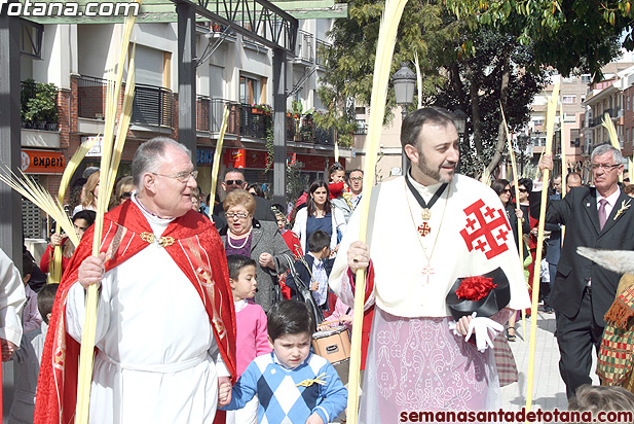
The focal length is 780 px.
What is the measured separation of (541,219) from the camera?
193 inches

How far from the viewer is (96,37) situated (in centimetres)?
2053

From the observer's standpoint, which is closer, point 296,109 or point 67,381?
point 67,381

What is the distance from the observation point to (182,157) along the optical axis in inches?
138

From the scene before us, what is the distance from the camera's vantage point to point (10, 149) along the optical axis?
5.50 meters

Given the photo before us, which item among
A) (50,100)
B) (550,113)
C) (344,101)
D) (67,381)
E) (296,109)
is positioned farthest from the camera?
(296,109)

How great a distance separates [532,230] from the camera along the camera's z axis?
10.2 m

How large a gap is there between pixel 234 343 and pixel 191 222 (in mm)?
620

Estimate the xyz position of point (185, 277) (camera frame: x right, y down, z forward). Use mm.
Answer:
(-584, 290, 3472)

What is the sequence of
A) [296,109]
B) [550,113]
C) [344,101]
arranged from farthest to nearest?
[296,109] > [344,101] > [550,113]

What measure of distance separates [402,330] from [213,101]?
23345 mm

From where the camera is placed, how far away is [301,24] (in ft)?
108

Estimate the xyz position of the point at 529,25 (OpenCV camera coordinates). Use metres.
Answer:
(2.31, -2.03, 8.50)

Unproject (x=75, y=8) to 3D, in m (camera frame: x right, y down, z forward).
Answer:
(-2.84, -2.39, 9.19)

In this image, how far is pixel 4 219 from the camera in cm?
552

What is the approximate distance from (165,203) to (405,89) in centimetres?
759

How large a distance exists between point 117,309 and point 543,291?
9.48 metres

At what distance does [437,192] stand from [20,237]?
10.6ft

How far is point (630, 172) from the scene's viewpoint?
994 cm

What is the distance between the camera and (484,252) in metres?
3.81

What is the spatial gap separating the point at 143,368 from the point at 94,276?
53 cm

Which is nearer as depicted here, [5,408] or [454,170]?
[454,170]

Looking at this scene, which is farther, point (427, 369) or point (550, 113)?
point (550, 113)
